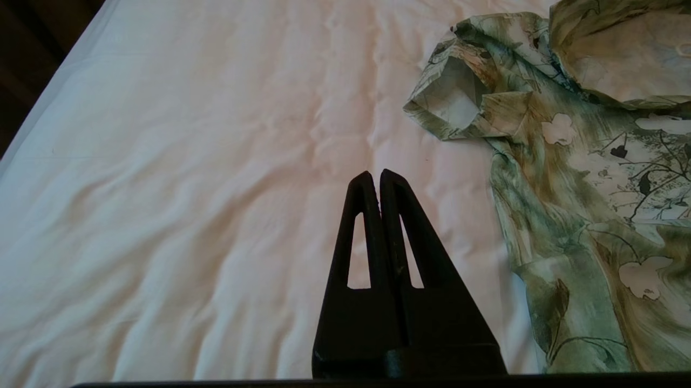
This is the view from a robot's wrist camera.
The distance from the camera to the point at (171, 347) is 27.5 cm.
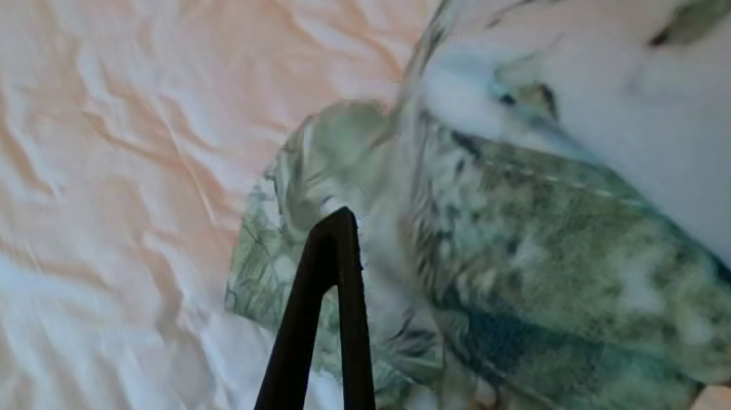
The distance from the camera to the point at (94, 107) is 54.4 cm.
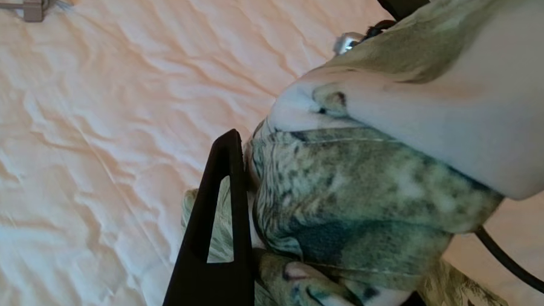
The distance from the camera to the point at (129, 50) is 61.0 cm.
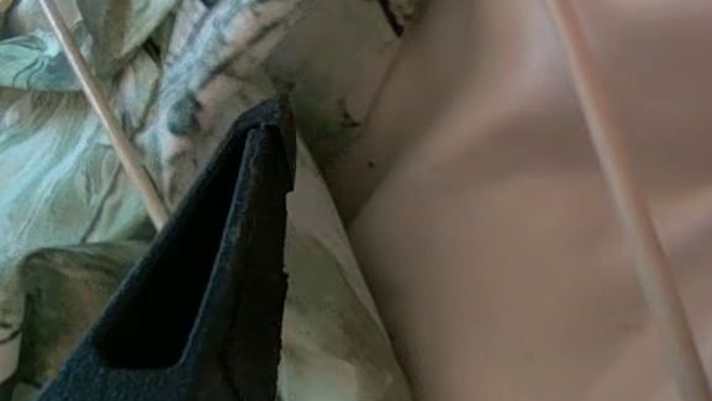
The distance from the camera to the point at (75, 193) is 23.1 cm.
